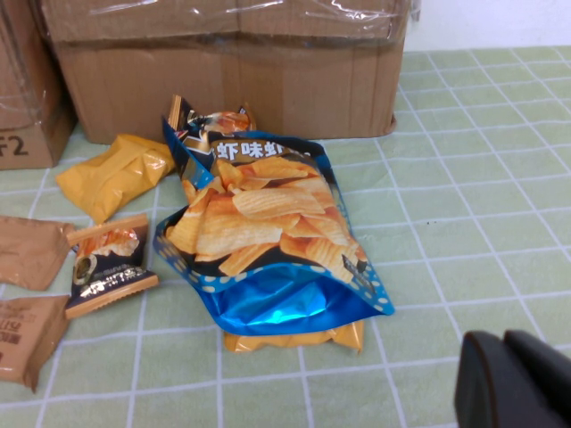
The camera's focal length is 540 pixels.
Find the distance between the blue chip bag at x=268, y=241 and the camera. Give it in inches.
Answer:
11.4
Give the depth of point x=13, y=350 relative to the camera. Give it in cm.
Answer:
31.1
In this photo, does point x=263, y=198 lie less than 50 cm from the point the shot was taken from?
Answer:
Yes.
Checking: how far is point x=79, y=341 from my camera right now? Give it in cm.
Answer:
33.5
